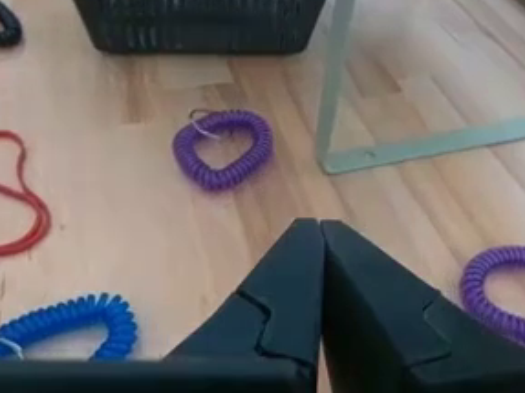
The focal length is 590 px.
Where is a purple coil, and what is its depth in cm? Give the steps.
Pixel: (236, 119)
Opposite edges: (181, 169), (268, 126)
Size in pixels = sqrt((268 - 181)^2 + (169 - 126)^2) = 97 px
Physical size ≈ 5.1 cm
Distance from the camera = focal length * physical size / size in pixels = 590 * 5.1 / 97 = 31.0 cm
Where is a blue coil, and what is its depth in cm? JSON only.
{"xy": [96, 309], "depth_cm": 22.4}
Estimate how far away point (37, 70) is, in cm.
34.6
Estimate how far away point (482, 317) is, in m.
0.23
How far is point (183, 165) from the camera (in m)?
0.29
